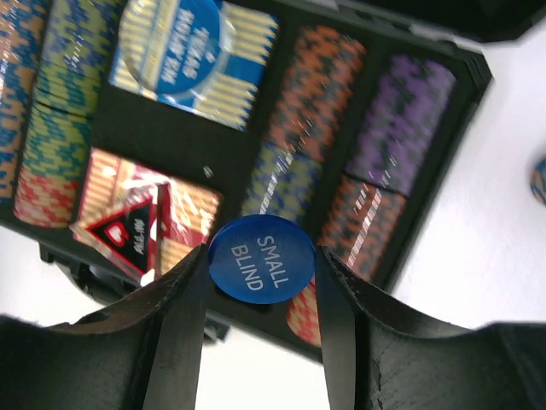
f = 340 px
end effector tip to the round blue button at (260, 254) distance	5 mm
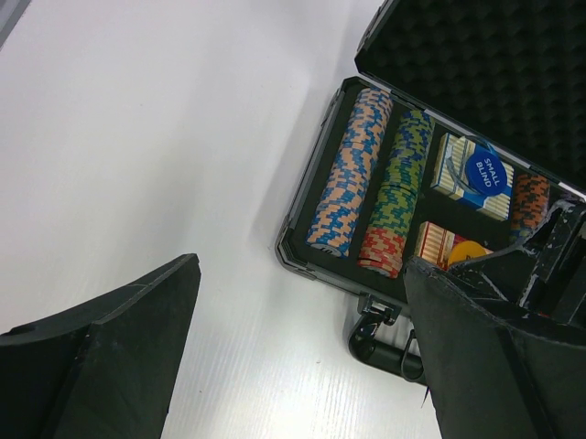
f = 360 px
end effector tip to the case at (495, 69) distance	315 mm
